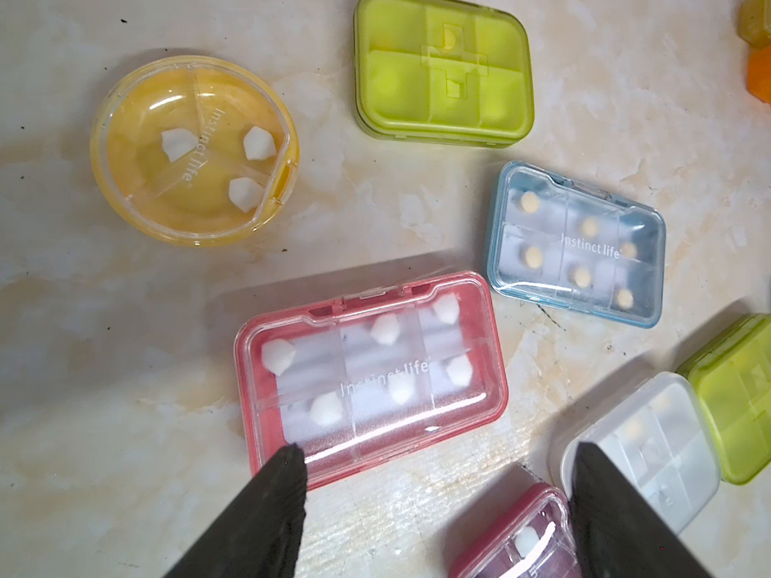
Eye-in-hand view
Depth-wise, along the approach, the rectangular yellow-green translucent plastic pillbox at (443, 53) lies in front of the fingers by 17.1cm.
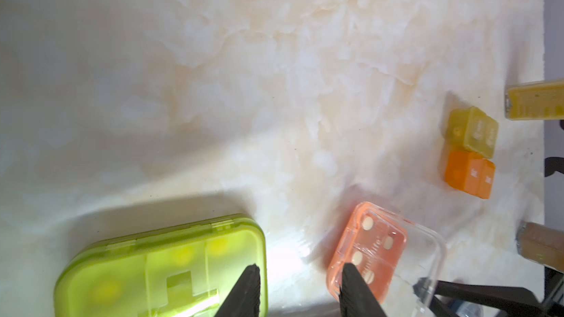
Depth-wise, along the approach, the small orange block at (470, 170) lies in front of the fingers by 15.3cm.
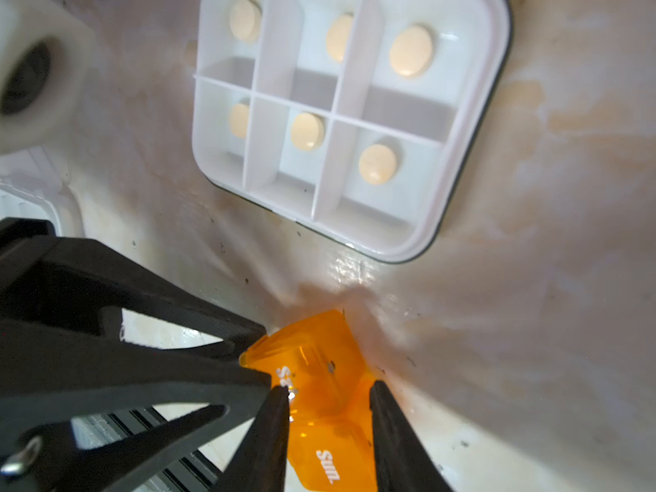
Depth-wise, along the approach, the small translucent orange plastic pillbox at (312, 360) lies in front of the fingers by 0.8cm.
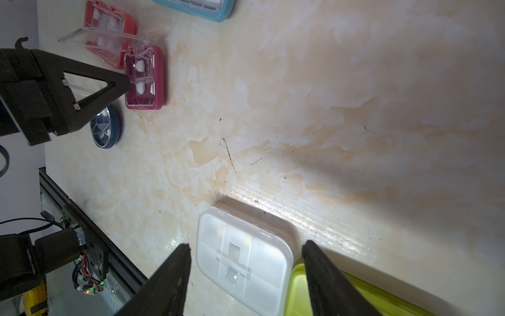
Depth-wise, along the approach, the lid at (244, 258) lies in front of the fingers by 4.2cm.
